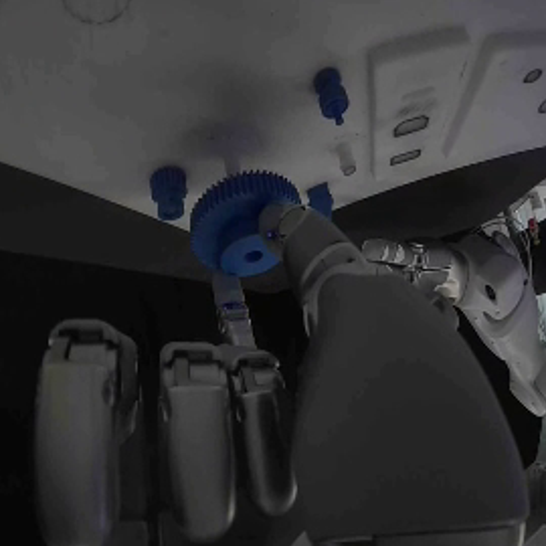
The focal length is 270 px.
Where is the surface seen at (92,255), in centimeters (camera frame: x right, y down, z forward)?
(-16.6, -1.7, 22.1)

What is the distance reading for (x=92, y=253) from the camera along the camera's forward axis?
8.58 inches

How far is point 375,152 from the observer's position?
18.0 cm

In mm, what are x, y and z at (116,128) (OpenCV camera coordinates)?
(-74, -56, 112)

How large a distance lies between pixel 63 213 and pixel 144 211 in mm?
57

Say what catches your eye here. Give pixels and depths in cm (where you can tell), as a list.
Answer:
- gear (239,223)
- pegs (334,94): 11.8 cm

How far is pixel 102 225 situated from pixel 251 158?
4.73 inches

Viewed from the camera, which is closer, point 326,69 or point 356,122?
point 326,69

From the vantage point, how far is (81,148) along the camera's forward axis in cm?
11.3

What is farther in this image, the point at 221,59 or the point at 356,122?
the point at 356,122

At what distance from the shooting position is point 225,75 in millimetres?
110

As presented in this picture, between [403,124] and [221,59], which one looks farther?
[403,124]

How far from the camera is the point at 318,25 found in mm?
95

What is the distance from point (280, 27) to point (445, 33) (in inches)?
3.10

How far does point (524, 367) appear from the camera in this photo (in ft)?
1.094

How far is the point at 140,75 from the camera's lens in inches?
3.73

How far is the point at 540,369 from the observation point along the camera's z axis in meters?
0.326

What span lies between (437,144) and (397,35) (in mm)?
109
